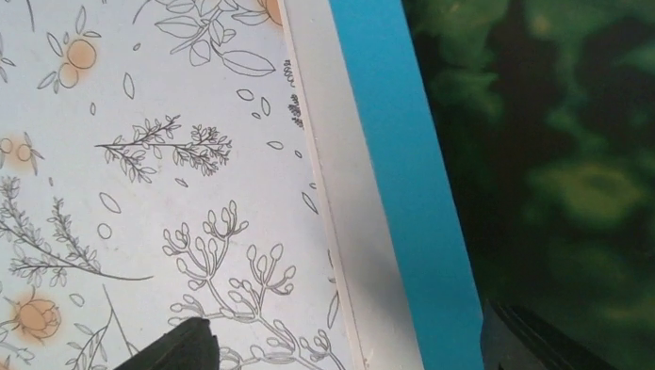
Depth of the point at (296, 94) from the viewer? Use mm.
143
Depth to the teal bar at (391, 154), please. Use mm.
116
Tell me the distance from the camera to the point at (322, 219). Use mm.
141
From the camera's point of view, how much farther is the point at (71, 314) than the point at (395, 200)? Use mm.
47
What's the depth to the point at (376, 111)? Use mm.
117
